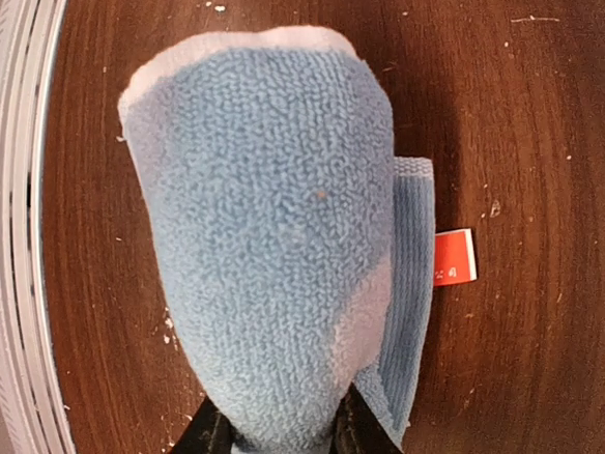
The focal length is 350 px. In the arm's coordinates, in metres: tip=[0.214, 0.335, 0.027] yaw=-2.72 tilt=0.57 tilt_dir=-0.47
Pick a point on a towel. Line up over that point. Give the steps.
Towel: pixel (274, 247)
Spot straight below the gripper: (306, 364)
Offset right in the image ≈ 0.012 m (measured parallel to the ground, though from here the point appears left of the landing spot)
Offset up in the image ≈ 0.046 m
Image right, in the arm's axes = (cos(yaw), sin(yaw)) = (cos(-2.72), sin(-2.72)) = (-0.912, -0.409)
Image up, in the arm's axes = (-sin(yaw), cos(yaw)) = (0.409, -0.912)
Move = offset right × image right + offset up × image up = 0.012 × (-0.912, -0.409) + 0.046 × (0.409, -0.912) = (0.008, -0.047) m
Target = tip + move = (0.214, 0.335) + (0.008, -0.047) = (0.222, 0.288) m
Distance to move = √(0.008² + (-0.047)²) = 0.048 m
Lined up before the move (within 0.02 m)? 0.048 ≥ 0.02, so no
